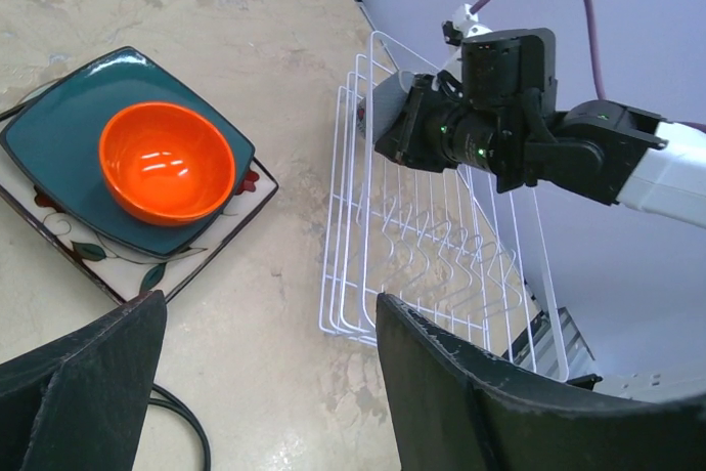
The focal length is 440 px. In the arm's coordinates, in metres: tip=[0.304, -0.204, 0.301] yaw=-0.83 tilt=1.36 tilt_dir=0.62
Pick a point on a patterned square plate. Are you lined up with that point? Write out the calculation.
Patterned square plate: pixel (127, 271)
Spot straight below the gripper: (114, 396)
Offset right in the picture: about -0.015 m, after correcting for the viewing angle (in raw pixels, the point is right of the landing spot)
Offset up in the picture: about 0.095 m
Picture right, in the arm's axes = (cos(yaw), sin(yaw)) = (cos(-0.83), sin(-0.83)) = (0.675, -0.738)
Picture up, in the arm's axes = (-sin(yaw), cos(yaw)) = (0.738, 0.675)
Move = offset right * picture right + offset up * picture up = -0.015 * (0.675, -0.738) + 0.095 * (0.738, 0.675) = (0.060, 0.075) m
New position = tip + move = (0.304, -0.204) + (0.060, 0.075) = (0.364, -0.129) m
Length of the move = sqrt(0.060^2 + 0.075^2) = 0.096 m
Lined up (within 0.02 m)? 0.096 >= 0.02, so no
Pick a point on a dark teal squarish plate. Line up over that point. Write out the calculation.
Dark teal squarish plate: pixel (48, 138)
Spot straight below the gripper: (114, 396)
Offset right in the picture: about -0.100 m
Offset up in the picture: about 0.193 m
Picture right, in the arm's axes = (cos(yaw), sin(yaw)) = (cos(-0.83), sin(-0.83)) = (0.675, -0.738)
Picture up, in the arm's axes = (-sin(yaw), cos(yaw)) = (0.738, 0.675)
Move = offset right * picture right + offset up * picture up = -0.100 * (0.675, -0.738) + 0.193 * (0.738, 0.675) = (0.075, 0.204) m
New position = tip + move = (0.304, -0.204) + (0.075, 0.204) = (0.379, 0.000) m
Length of the move = sqrt(0.075^2 + 0.204^2) = 0.217 m
Lined up to begin with (within 0.02 m)? 0.217 >= 0.02, so no
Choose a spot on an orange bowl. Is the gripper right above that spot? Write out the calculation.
Orange bowl: pixel (166, 159)
Spot straight below the gripper: (114, 396)
Offset right in the picture: about -0.005 m, after correcting for the viewing angle (in raw pixels, the point is right of the landing spot)
Offset up in the picture: about 0.190 m
Picture right, in the arm's axes = (cos(yaw), sin(yaw)) = (cos(-0.83), sin(-0.83)) = (0.675, -0.738)
Picture up, in the arm's axes = (-sin(yaw), cos(yaw)) = (0.738, 0.675)
Move = offset right * picture right + offset up * picture up = -0.005 * (0.675, -0.738) + 0.190 * (0.738, 0.675) = (0.137, 0.132) m
New position = tip + move = (0.304, -0.204) + (0.137, 0.132) = (0.441, -0.072) m
Length of the move = sqrt(0.137^2 + 0.132^2) = 0.190 m
Lined up (within 0.02 m)? 0.190 >= 0.02, so no
